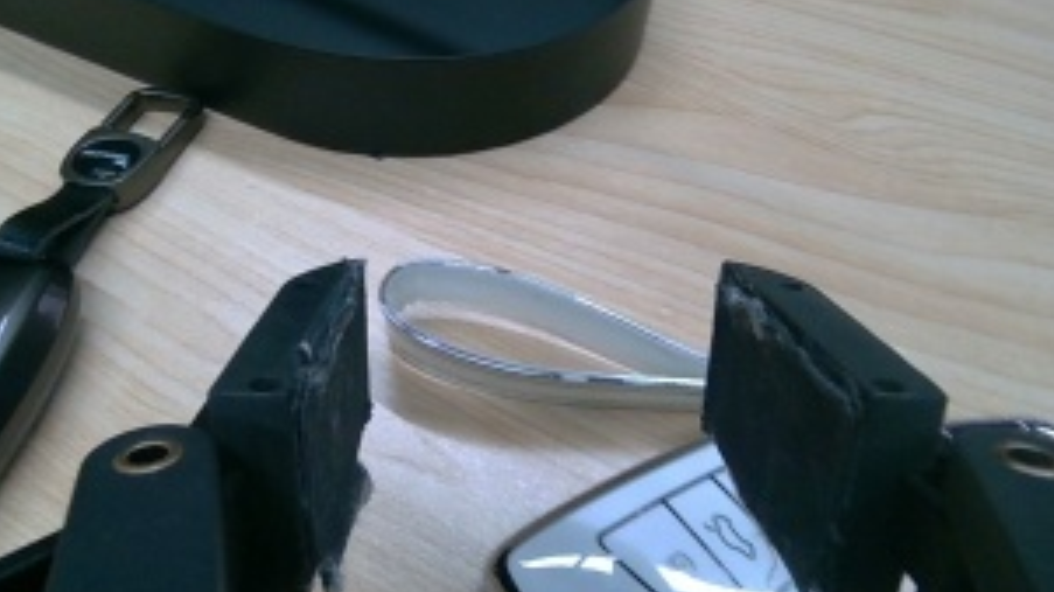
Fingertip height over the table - 4.5 cm
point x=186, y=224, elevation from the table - 0.0 cm
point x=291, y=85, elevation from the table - 1.9 cm
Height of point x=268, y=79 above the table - 1.8 cm
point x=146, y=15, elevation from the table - 2.5 cm
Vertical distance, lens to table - 13.6 cm
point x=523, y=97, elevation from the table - 1.6 cm
